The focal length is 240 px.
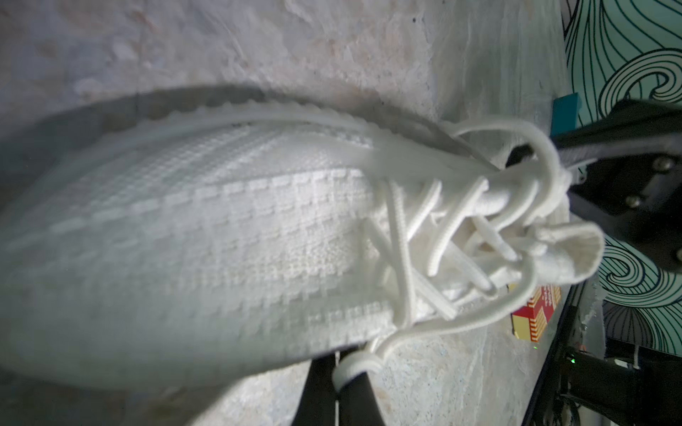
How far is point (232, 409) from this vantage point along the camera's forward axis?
3.85 inches

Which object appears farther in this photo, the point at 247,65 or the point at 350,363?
the point at 247,65

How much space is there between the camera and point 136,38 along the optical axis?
0.079 metres

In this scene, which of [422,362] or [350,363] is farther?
[422,362]

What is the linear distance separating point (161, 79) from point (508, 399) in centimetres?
37.8

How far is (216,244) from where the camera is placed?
2.78 inches

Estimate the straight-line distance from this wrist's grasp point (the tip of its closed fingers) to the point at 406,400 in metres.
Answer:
0.105

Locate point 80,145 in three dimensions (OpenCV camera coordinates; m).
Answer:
(-0.076, -0.020, 0.070)

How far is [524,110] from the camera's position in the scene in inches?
10.93

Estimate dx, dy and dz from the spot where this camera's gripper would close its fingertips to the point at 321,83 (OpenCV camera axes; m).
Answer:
(-0.008, -0.114, 0.026)

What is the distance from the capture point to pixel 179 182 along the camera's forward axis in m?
0.070

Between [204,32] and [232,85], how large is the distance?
1.9 cm

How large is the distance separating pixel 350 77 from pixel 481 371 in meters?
0.258

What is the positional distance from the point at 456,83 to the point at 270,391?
0.231 metres

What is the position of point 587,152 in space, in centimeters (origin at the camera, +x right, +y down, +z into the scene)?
(14.1, -3.4, 13.4)

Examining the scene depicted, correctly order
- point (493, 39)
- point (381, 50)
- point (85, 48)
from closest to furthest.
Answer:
point (85, 48) < point (381, 50) < point (493, 39)

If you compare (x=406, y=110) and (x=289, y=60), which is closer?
(x=289, y=60)

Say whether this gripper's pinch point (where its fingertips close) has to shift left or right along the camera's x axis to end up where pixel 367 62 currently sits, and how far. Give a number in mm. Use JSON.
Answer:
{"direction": "right", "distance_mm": 18}

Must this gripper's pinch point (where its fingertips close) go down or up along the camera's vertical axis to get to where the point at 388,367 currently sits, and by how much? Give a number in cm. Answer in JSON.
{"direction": "down", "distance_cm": 3.9}

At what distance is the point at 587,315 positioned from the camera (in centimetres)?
43.2

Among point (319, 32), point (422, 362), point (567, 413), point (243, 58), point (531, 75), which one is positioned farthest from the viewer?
point (567, 413)

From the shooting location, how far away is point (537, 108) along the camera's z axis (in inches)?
11.87

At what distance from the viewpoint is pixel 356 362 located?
0.079m

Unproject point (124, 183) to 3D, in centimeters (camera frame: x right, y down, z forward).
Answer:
(-6.0, -0.9, 6.8)

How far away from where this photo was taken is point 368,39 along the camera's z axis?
0.452 feet

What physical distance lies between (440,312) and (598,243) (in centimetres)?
8.4

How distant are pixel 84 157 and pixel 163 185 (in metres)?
0.025
